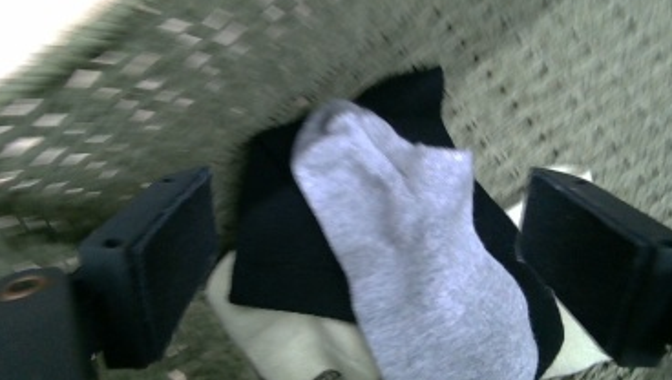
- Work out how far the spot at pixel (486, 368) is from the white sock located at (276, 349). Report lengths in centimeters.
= 9.2
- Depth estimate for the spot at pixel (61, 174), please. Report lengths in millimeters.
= 127
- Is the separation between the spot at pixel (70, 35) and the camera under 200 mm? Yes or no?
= Yes.
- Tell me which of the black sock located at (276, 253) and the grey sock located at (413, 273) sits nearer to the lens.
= grey sock
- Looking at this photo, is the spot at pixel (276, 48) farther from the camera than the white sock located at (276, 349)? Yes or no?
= No.
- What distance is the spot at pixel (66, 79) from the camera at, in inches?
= 3.9
